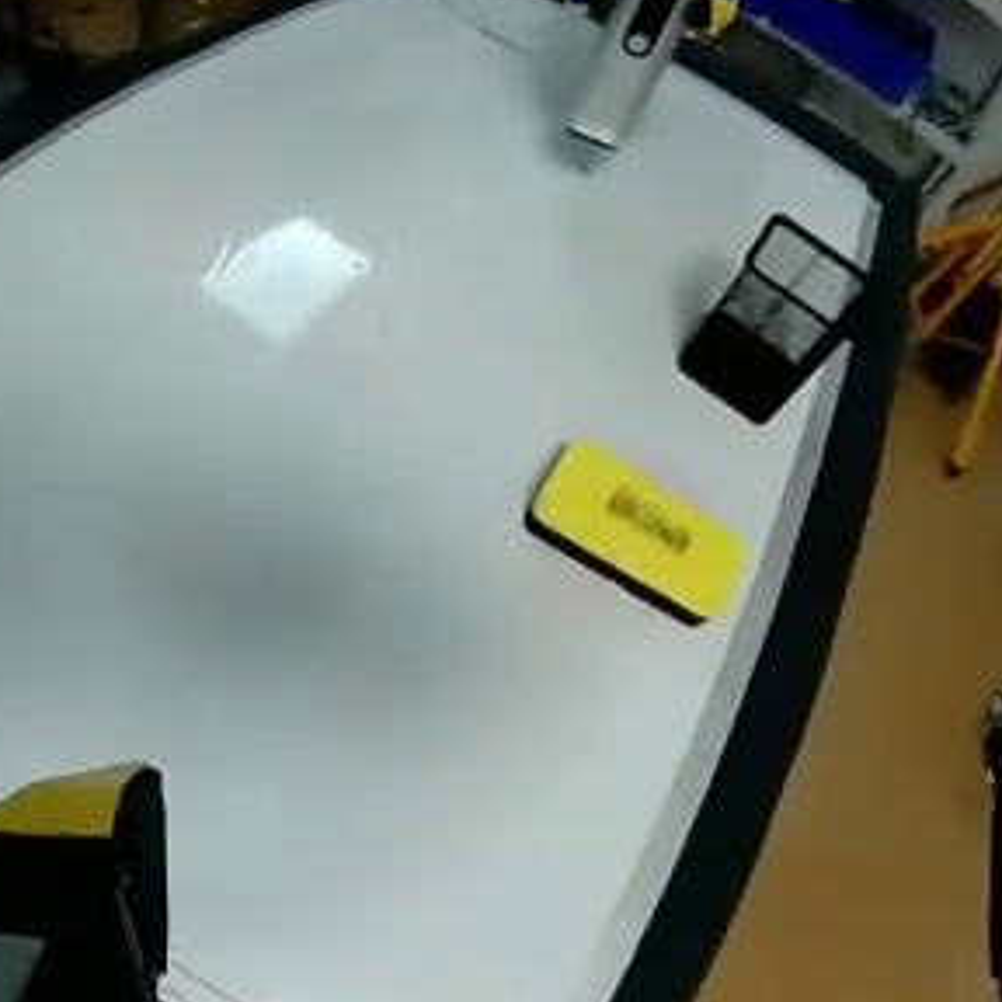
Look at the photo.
Give me the width of the yellow eraser near (596, 509), please. In cm, please. Tell me briefly.
About 5.3 centimetres, judging by the image.

Find the depth of the yellow eraser near (596, 509). In cm, please. Tell me briefly.
Its depth is about 36.2 centimetres.

Measure the yellow eraser near (596, 509) for me, longest side. In cm, please. Tell me briefly.
Approximately 11.3 centimetres.

